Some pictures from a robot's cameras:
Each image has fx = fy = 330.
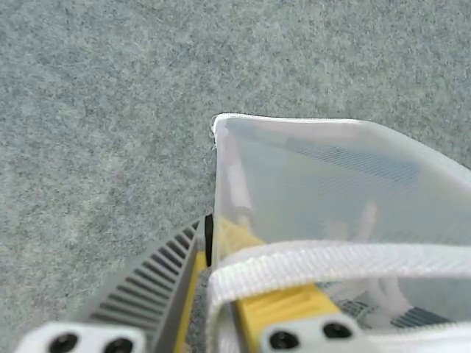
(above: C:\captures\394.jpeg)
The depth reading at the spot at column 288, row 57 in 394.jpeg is 29 centimeters.
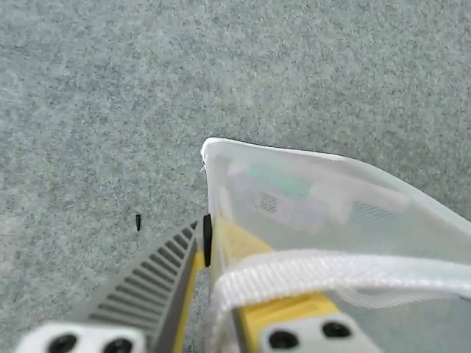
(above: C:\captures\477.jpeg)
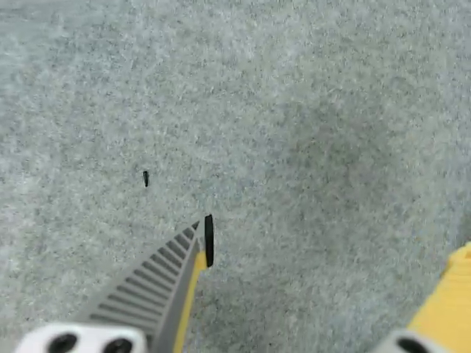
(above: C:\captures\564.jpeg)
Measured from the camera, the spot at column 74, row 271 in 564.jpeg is 26 centimeters away.
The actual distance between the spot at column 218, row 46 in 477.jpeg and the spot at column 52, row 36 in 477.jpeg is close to 12 centimeters.
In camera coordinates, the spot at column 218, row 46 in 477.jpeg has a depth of 27 centimeters.
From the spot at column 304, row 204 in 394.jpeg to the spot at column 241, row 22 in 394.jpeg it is 17 centimeters.
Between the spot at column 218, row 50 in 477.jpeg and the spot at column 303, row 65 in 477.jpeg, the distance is 8 centimeters.
